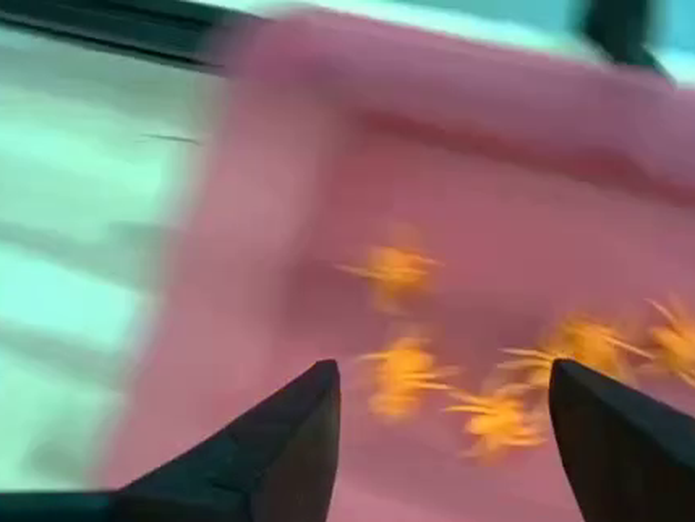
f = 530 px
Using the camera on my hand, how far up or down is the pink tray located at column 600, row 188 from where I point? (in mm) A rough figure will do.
25 millimetres up

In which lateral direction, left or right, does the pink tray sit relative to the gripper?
Right

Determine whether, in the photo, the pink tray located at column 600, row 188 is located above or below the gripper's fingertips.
Above

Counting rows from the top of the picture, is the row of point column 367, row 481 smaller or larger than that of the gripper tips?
Larger

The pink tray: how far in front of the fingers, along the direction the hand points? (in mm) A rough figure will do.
89 millimetres

